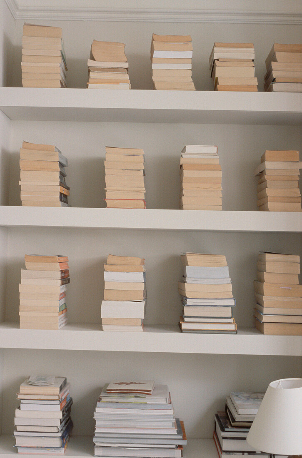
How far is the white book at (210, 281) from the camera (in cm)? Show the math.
Edge pixels: (183, 280), (231, 280)
Actual size: about 19.0 cm
Size in pixels = 231 - 183 = 48 px
Focal length: about 410 px
Depth = focal length * actual size / size in pixels = 410 * 19.0 / 48 = 162.3 cm
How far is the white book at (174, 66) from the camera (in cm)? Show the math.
Edge pixels: (151, 66), (191, 66)
Actual size: about 16.4 cm
Size in pixels = 191 - 151 = 40 px
Depth = focal length * actual size / size in pixels = 410 * 16.4 / 40 = 168.1 cm
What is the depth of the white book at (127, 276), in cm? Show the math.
Edge pixels: (103, 276), (145, 277)
Actual size: about 16.5 cm
Size in pixels = sqrt((145 - 103)^2 + (277 - 276)^2) = 42 px
Depth = focal length * actual size / size in pixels = 410 * 16.5 / 42 = 161.1 cm
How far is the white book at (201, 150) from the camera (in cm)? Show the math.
Edge pixels: (182, 149), (217, 150)
Actual size: about 14.4 cm
Size in pixels = sqrt((217 - 182)^2 + (150 - 149)^2) = 35 px
Depth = focal length * actual size / size in pixels = 410 * 14.4 / 35 = 168.7 cm
